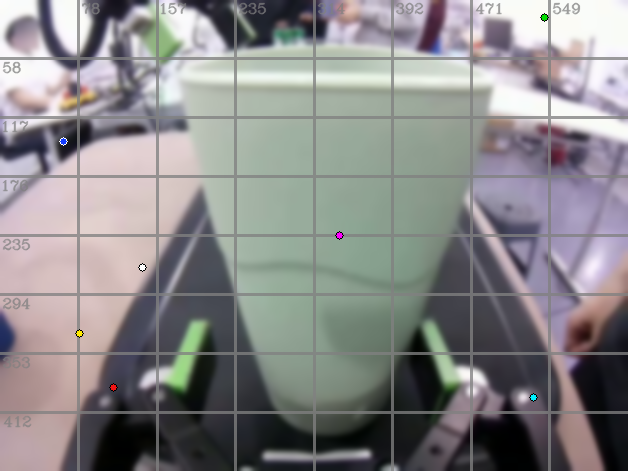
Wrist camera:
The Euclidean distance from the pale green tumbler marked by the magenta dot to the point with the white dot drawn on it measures 23.9 centimetres.
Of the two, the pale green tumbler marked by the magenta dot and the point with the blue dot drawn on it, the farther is the point with the blue dot drawn on it.
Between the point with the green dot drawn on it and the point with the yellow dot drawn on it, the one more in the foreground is the point with the yellow dot drawn on it.
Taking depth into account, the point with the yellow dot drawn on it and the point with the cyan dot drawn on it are 26.0 centimetres apart.
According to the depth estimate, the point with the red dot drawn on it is 16.5 centimetres from the camera.
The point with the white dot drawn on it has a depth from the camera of 26.7 centimetres.
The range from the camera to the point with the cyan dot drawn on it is 8.4 centimetres.
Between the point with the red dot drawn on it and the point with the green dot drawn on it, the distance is 472.3 centimetres.
